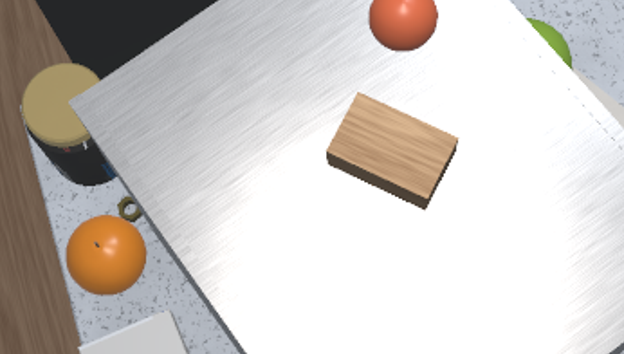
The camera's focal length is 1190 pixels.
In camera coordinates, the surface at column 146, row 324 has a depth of 95.7 cm.
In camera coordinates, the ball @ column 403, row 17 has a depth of 66.5 cm.
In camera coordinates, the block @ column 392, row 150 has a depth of 65.7 cm.
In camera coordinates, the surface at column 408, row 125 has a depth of 66.1 cm.
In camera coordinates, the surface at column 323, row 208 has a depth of 67.3 cm.
